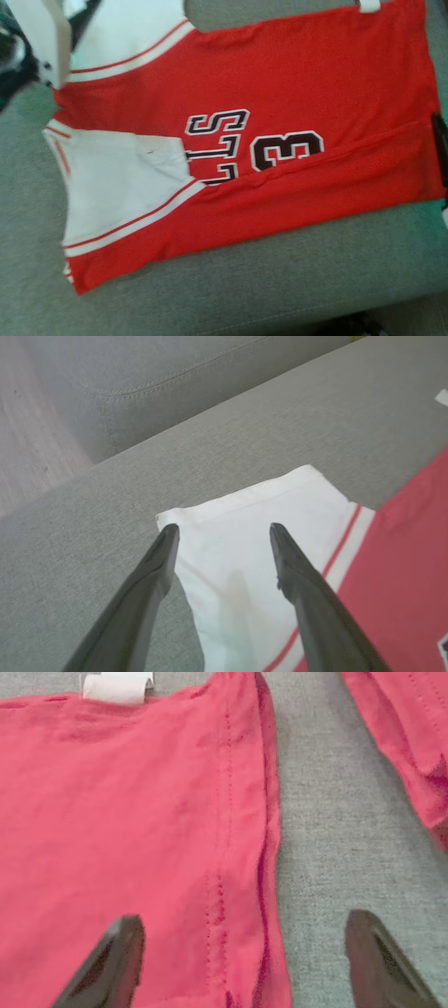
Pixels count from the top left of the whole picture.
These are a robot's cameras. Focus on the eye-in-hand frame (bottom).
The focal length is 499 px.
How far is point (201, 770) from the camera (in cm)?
18.2
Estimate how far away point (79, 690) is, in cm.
23.1
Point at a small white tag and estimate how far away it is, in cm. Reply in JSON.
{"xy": [119, 685], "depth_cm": 21.2}
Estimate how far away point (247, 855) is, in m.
0.15
